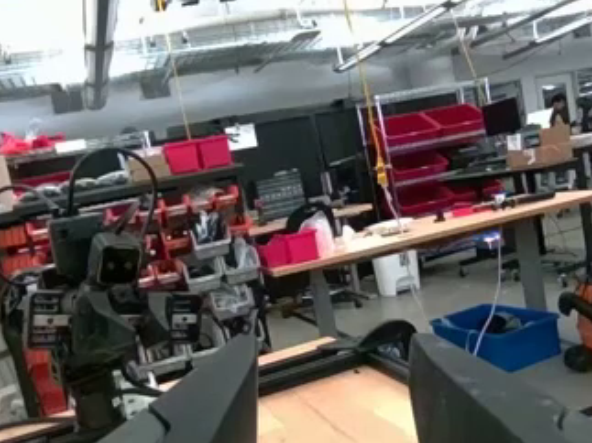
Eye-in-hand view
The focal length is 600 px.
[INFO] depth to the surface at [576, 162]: 143.7 inches
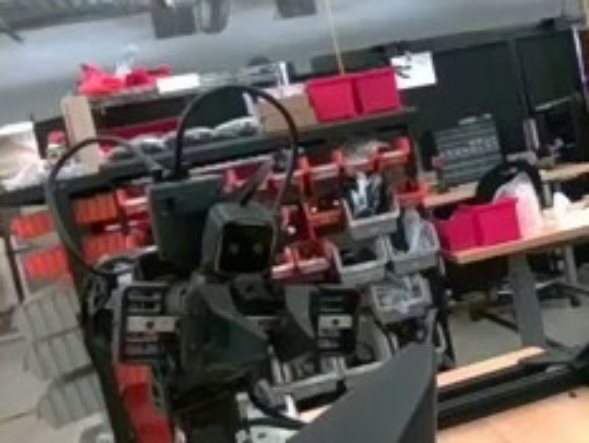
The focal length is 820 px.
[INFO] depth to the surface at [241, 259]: 25.3 inches
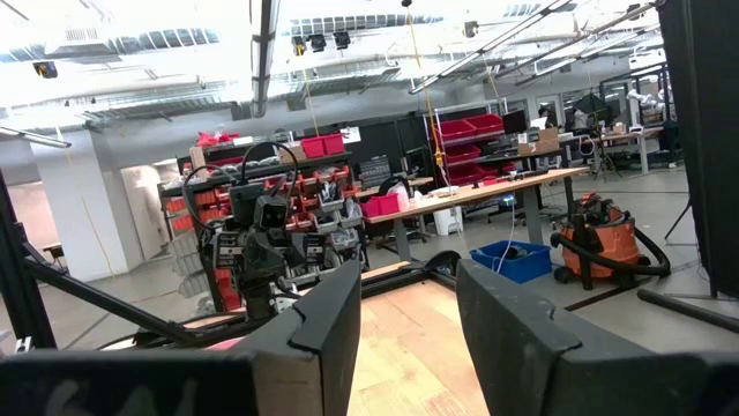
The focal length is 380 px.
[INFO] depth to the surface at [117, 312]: 25.3 inches
